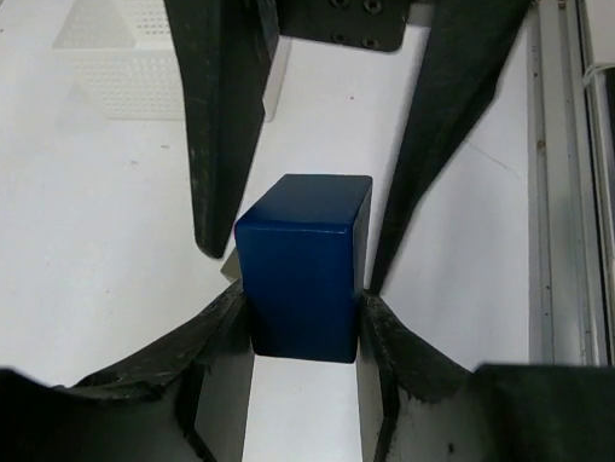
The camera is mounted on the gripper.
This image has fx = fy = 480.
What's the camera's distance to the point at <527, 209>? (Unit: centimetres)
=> ~41.7 centimetres
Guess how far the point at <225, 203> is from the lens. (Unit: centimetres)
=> ~12.4 centimetres
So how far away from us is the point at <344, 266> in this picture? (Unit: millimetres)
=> ~115 millimetres
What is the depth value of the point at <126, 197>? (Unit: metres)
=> ~0.496 metres
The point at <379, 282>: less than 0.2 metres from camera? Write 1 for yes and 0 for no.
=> 1
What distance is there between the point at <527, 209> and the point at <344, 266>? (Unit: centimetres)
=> ~35.7 centimetres
